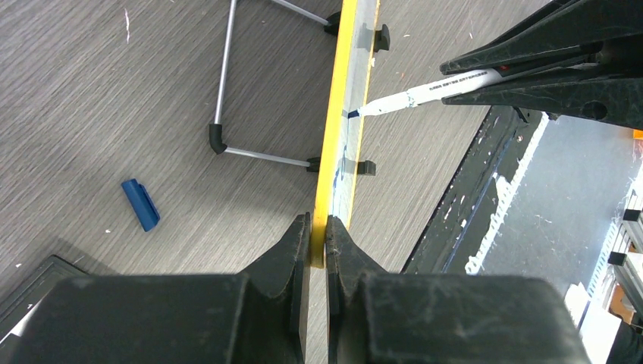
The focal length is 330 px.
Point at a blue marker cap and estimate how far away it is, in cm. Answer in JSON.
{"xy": [135, 189], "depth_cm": 25.1}
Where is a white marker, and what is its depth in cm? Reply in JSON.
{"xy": [465, 83], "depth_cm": 17.2}
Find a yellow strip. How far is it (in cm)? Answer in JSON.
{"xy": [344, 36], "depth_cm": 13.4}
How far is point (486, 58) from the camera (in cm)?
16.5
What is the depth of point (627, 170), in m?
0.742
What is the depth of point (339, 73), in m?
0.133
